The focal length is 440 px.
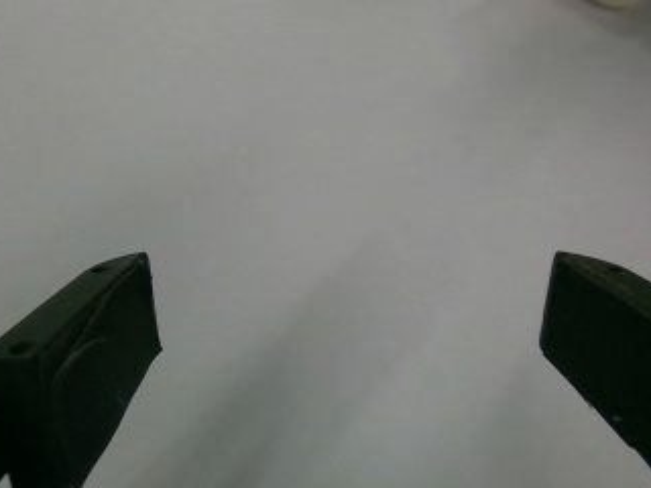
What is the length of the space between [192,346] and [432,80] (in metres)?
0.202

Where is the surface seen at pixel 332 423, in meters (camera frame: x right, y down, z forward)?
(0.002, 0.062, 0.151)

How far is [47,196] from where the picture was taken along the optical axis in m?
0.180

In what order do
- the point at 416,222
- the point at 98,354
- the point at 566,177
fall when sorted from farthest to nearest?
the point at 566,177 → the point at 416,222 → the point at 98,354

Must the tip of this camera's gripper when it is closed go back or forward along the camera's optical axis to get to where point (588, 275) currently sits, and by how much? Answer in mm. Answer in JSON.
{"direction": "back", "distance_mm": 30}

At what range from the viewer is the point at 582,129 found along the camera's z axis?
0.258 m

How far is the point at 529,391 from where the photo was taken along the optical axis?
169 mm

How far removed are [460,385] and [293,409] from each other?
0.063m

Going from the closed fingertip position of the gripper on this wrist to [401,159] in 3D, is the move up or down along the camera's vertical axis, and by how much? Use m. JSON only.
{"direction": "up", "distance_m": 0.050}

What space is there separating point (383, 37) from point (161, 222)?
0.610 feet

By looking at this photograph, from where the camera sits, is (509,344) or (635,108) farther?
(635,108)

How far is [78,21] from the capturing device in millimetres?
241

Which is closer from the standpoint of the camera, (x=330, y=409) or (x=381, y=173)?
(x=330, y=409)

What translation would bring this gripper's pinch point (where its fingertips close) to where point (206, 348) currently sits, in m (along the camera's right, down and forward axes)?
(-0.047, 0.030, 0.043)

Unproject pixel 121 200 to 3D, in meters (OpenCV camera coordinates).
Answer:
(-0.087, -0.019, 0.184)

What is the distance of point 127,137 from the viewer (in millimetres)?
203

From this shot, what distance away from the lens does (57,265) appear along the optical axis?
0.540 ft

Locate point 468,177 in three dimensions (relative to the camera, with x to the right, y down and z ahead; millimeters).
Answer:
(71, -33, 223)

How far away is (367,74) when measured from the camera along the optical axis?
0.837 feet

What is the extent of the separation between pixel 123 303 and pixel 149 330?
0.013 m

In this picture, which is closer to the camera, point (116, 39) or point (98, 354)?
point (98, 354)

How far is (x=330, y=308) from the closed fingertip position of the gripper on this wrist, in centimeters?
6.2

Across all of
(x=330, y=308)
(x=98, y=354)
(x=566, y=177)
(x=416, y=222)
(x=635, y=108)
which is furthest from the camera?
(x=635, y=108)

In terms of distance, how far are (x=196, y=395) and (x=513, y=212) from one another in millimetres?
164

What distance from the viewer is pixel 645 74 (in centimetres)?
29.9

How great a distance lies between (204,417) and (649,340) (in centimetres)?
12.5

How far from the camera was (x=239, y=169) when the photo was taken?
203mm
